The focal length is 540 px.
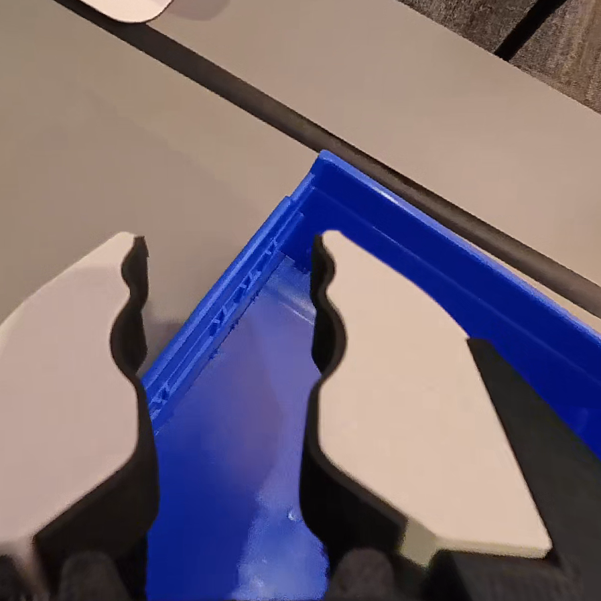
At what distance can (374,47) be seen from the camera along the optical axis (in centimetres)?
44.3

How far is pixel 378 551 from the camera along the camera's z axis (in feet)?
0.234

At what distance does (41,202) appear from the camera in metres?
0.330

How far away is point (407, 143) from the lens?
422mm

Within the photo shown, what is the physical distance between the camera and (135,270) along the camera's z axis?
0.376 ft

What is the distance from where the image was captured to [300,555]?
314 mm

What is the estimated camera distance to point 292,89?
0.409 m
